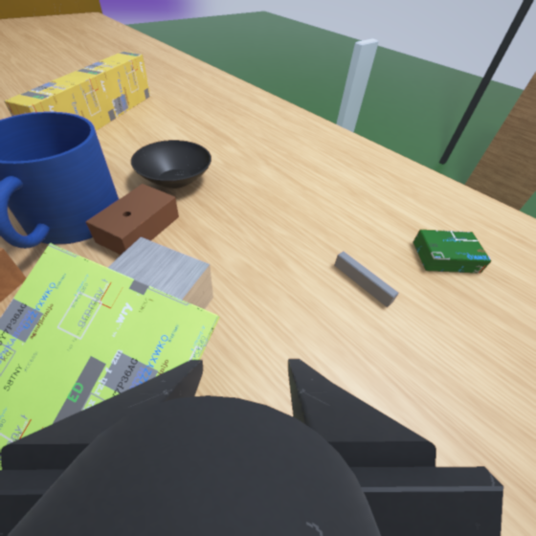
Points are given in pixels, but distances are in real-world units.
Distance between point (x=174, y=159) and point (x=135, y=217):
13cm
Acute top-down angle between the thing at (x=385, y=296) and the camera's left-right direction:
50 degrees
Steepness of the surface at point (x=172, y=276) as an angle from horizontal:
0 degrees
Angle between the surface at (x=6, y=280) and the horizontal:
90 degrees
